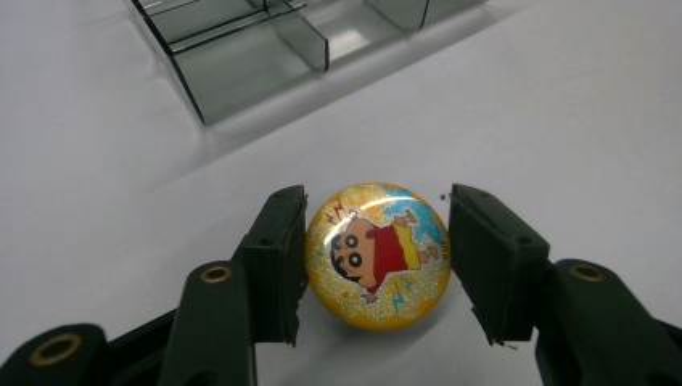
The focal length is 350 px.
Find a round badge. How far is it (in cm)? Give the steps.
Location: (377, 243)
Endpoints: (377, 184), (377, 328)
Span in the image = 328 - 184 = 144 px
Real span ~ 3.7 cm
Distance from the camera = focal length * real span / span in the image = 350 * 3.7 / 144 = 9.0 cm
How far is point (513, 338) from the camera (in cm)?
7.1
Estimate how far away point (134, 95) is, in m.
0.169
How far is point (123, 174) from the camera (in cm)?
14.5
